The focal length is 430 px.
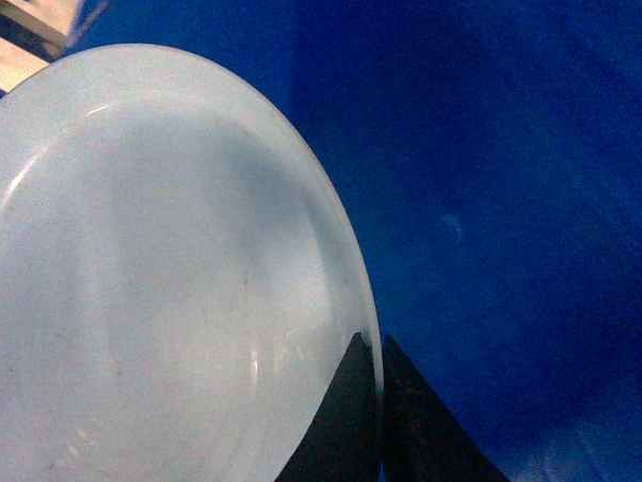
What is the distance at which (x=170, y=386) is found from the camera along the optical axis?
0.126 m

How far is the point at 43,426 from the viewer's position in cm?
14.3

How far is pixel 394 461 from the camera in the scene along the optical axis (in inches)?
3.08

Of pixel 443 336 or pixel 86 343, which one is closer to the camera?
pixel 86 343

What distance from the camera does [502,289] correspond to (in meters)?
0.241

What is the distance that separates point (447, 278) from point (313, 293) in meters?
0.175

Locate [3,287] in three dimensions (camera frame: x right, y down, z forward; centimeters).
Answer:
(-11.2, 1.7, 15.4)

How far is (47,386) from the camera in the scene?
0.145m

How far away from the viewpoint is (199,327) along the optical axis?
124 mm

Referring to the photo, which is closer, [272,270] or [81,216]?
[272,270]

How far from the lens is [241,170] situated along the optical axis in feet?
0.399

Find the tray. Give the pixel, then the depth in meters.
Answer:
(163, 283), 0.131 meters

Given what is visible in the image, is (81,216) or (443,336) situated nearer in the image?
(81,216)

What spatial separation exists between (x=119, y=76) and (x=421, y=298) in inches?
7.65

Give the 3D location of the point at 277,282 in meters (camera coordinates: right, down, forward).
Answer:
(-0.011, 0.011, 0.115)

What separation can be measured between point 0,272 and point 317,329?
124mm

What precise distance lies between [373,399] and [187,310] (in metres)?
0.067

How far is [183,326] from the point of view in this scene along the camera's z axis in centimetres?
12.6
